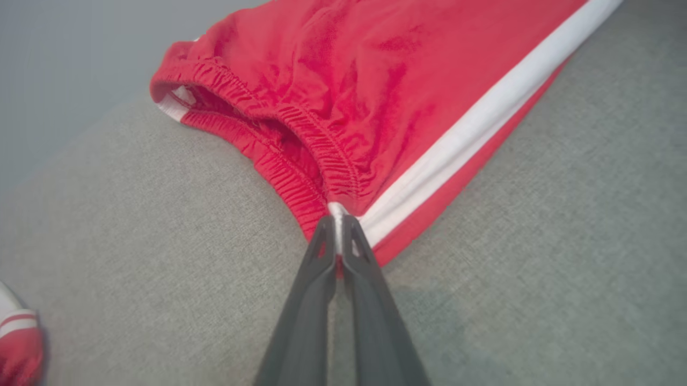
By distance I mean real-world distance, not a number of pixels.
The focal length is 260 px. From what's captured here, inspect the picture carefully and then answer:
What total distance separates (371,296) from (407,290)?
0.059m

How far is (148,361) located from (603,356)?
7.76 inches

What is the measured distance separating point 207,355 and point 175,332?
0.84 inches

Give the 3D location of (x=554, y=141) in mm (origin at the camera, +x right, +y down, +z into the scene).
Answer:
(114, -25, 140)

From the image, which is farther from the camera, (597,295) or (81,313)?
(81,313)

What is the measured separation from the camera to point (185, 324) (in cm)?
12.6

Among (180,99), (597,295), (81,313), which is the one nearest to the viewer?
(597,295)

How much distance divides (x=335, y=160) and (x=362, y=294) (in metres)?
0.070

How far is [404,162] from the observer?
0.410 feet

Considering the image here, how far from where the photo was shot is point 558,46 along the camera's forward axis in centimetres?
13.7

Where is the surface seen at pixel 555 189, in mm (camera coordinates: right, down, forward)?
(105, 1, 129)

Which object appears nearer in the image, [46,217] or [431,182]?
[431,182]

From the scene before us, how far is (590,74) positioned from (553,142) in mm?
63

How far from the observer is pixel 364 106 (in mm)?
140

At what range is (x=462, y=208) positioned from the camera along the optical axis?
131mm

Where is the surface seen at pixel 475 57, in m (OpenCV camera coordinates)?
(0.073, -0.071, 0.144)

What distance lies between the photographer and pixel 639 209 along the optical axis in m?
0.121

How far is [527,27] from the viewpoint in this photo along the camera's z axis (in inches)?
5.74

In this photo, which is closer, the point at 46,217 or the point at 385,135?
the point at 385,135

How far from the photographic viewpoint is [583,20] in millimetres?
142

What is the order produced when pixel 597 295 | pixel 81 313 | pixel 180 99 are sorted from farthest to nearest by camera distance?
1. pixel 180 99
2. pixel 81 313
3. pixel 597 295

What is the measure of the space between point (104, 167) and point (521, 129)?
282 mm

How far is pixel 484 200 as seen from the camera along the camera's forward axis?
132 mm
